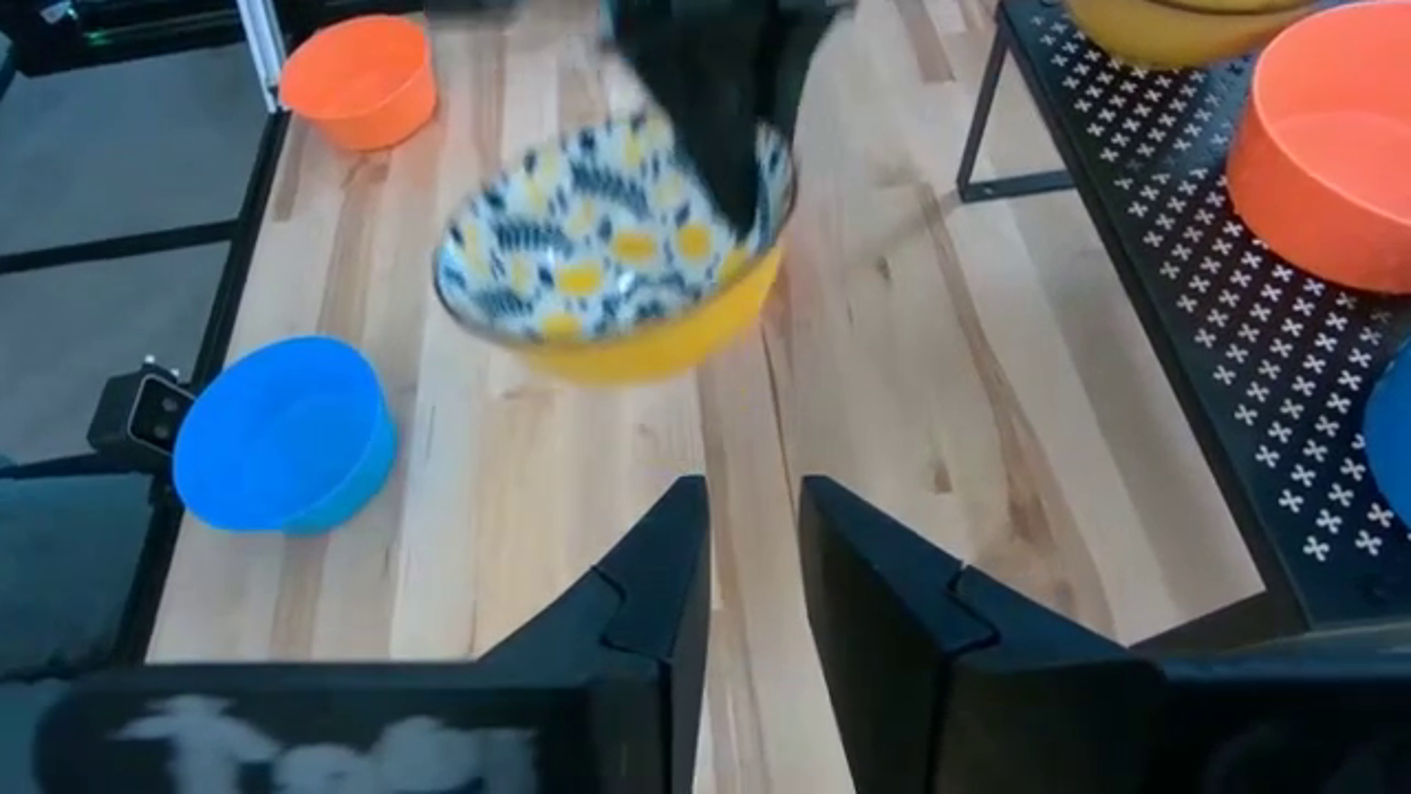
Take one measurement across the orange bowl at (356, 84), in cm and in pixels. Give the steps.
Real size: about 11.9 cm
Edges: (281, 82), (433, 82)
Size in the image = 433 - 281 = 152 px
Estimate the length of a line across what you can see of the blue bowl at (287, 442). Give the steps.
Real size: about 11.8 cm
Edges: (179, 434), (395, 434)
Size in the image = 395 - 179 = 216 px
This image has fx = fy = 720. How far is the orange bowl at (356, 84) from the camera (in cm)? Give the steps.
Depth = focal length * real size / size in the image = 720 * 11.9 / 152 = 56.4 cm
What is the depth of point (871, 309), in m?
0.446
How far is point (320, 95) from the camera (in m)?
0.570
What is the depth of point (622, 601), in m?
0.067
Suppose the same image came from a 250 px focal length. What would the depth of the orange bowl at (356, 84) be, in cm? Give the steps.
Depth = focal length * real size / size in the image = 250 * 11.9 / 152 = 19.6 cm
